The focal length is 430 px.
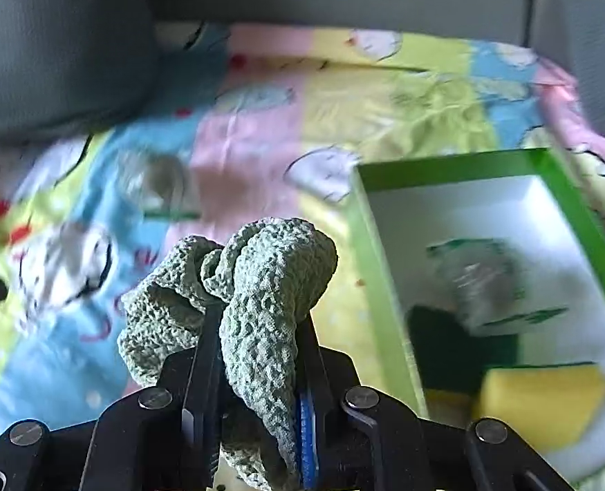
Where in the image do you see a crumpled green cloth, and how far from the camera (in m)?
(253, 282), 0.101 m

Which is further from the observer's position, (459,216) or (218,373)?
(459,216)

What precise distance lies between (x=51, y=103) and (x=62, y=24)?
9.7cm

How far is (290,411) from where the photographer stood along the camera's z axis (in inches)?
3.35

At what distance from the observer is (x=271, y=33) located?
56.9cm

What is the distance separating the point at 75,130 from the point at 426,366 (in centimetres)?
47.1

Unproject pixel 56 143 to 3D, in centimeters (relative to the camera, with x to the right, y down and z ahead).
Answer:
(-32.8, -13.4, 49.1)

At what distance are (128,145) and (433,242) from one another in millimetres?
347

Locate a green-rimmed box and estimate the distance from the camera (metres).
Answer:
(599,241), 0.293 metres

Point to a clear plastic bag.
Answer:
[474,282]

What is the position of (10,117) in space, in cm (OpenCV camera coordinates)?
(-35.3, -15.2, 41.2)

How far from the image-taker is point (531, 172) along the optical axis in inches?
14.54

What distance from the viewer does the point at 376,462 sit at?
0.216 feet

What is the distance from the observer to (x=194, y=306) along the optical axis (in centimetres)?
11.4

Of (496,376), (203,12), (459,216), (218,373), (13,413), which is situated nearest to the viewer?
(218,373)

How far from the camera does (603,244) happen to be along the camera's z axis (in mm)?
288

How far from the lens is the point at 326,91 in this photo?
54.2cm

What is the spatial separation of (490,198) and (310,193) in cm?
18.0

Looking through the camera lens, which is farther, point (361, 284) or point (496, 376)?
point (361, 284)

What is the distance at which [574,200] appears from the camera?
0.32 meters

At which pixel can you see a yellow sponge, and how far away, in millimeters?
(540, 403), 224 millimeters
